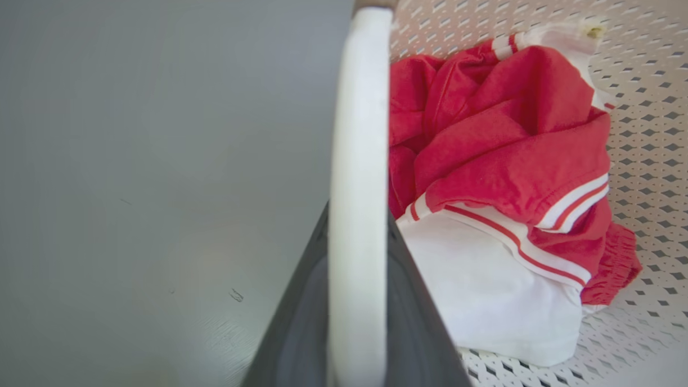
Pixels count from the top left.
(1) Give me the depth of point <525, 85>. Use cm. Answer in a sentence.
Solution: Point <525, 85> sits 15.5 centimetres from the camera.
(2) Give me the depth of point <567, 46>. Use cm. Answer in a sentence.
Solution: Point <567, 46> sits 15.2 centimetres from the camera.
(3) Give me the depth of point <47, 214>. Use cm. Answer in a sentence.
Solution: Point <47, 214> sits 17.2 centimetres from the camera.
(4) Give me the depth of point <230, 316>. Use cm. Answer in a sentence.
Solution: Point <230, 316> sits 19.8 centimetres from the camera.
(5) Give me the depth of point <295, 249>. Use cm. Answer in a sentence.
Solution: Point <295, 249> sits 20.2 centimetres from the camera.
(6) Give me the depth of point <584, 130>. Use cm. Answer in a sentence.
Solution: Point <584, 130> sits 15.0 centimetres from the camera.
